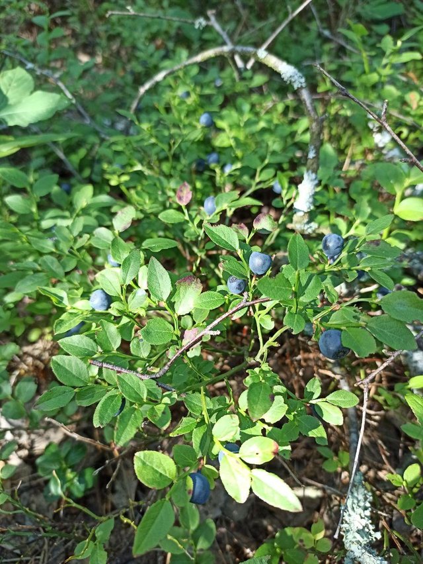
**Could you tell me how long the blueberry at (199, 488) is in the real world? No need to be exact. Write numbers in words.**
One centimetre.

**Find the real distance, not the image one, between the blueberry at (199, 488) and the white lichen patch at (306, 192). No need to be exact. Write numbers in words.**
Sixteen centimetres.

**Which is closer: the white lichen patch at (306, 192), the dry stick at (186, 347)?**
The dry stick.

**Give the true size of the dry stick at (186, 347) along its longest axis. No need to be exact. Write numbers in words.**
Seven centimetres.

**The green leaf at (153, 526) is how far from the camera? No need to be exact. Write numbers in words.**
Fifteen centimetres.

